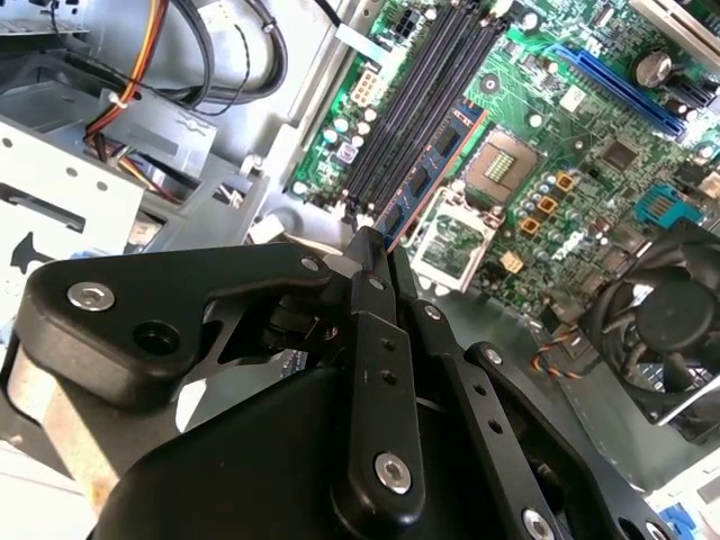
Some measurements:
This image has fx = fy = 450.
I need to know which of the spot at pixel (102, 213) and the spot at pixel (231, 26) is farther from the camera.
the spot at pixel (231, 26)

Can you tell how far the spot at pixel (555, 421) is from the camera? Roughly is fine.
99 millimeters

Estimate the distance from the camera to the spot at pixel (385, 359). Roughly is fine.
86 millimeters

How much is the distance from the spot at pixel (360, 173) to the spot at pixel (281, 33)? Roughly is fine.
97 millimeters

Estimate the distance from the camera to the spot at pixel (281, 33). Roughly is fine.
268 millimeters

